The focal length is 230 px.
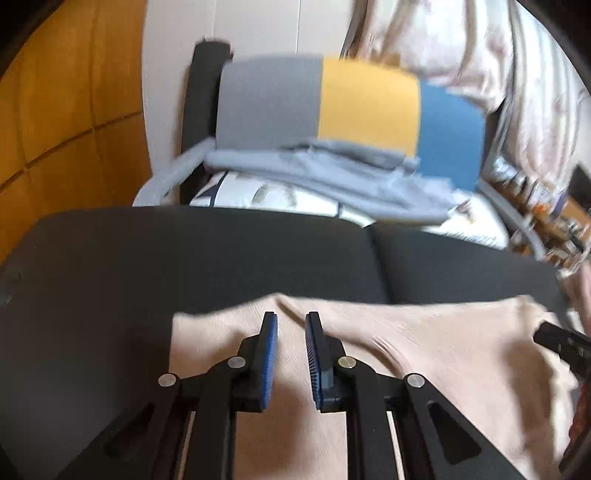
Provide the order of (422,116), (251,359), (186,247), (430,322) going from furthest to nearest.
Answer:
(422,116) > (186,247) > (430,322) > (251,359)

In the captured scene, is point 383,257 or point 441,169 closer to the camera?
point 383,257

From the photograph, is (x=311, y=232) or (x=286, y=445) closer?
(x=286, y=445)

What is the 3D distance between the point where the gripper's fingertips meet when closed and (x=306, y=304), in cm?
5.3

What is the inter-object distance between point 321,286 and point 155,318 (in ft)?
0.577

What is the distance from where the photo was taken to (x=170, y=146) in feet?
3.244

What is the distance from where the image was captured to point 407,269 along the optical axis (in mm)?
267

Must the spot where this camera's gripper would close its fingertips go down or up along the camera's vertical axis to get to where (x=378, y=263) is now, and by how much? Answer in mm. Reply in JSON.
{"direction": "up", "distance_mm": 28}

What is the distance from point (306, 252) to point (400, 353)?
16.9cm

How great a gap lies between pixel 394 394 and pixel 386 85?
0.905m

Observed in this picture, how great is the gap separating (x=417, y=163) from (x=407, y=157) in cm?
4.9

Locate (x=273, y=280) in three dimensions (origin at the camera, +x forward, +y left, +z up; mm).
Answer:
(240, 18, -24)

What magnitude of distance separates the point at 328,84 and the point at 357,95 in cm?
10.6

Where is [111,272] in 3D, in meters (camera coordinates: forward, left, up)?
(0.226, 0.231, -0.019)

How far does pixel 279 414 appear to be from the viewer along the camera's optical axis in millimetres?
118

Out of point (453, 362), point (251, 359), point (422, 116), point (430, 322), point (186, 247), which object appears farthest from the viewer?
point (422, 116)

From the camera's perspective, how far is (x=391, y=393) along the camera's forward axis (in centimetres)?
6.4

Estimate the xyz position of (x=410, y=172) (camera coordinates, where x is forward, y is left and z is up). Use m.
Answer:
(0.696, -0.432, 0.306)

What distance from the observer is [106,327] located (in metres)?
0.172

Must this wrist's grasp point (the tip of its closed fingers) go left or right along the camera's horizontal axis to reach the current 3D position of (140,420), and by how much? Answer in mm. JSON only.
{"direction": "left", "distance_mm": 46}

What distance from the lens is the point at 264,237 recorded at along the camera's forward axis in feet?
0.963

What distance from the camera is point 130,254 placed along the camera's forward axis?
25.1 cm

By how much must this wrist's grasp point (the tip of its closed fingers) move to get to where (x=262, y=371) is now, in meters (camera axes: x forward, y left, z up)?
(-0.055, 0.010, -0.007)

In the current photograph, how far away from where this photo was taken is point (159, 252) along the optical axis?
25.9 cm

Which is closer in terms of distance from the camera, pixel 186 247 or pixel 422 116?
pixel 186 247

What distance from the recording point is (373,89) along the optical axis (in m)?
0.601

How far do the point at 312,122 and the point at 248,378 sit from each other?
0.798m
